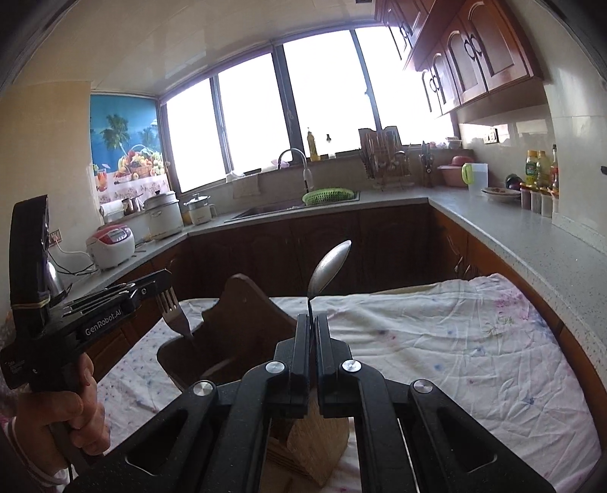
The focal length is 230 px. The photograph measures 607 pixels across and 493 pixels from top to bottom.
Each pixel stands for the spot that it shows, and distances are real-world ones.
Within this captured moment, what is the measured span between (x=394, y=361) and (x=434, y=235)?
82.1 centimetres

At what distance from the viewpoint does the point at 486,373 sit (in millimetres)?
189

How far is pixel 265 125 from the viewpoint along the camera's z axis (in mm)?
1629

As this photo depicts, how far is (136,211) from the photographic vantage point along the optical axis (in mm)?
1371

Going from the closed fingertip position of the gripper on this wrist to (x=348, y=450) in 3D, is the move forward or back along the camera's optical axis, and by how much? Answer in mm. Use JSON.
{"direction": "forward", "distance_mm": 34}

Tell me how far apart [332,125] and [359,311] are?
5.211 ft

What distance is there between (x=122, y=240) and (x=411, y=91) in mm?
2116

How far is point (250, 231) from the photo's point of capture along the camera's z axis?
1191mm

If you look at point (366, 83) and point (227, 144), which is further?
point (227, 144)

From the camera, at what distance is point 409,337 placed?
28.7 centimetres

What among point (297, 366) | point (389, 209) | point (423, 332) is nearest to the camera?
point (297, 366)

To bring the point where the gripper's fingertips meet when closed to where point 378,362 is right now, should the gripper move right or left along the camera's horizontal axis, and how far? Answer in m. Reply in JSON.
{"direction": "right", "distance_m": 0.087}

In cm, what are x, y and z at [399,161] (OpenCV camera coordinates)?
(54.5, -58.2, 123.0)

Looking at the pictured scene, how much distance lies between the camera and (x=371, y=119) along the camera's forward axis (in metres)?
1.453

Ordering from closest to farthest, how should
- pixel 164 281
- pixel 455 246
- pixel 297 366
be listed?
pixel 297 366 → pixel 164 281 → pixel 455 246

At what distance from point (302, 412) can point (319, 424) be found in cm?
6.5

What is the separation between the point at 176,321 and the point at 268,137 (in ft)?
5.965

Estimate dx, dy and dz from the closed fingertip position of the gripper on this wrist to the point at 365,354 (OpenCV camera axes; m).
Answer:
(0.074, 0.088, 0.153)

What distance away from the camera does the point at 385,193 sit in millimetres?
1157

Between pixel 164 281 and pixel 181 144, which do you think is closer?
pixel 164 281

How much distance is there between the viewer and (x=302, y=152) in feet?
5.304

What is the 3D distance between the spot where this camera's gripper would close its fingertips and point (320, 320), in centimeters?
2.3

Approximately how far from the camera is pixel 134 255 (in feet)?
3.332

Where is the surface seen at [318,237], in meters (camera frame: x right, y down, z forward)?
(0.050, -0.107, 1.127)

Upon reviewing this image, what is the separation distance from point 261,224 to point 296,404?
114.5 centimetres

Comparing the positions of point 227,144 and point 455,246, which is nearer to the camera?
point 455,246

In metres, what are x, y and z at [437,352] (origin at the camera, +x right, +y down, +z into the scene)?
(0.166, 0.119, 0.248)
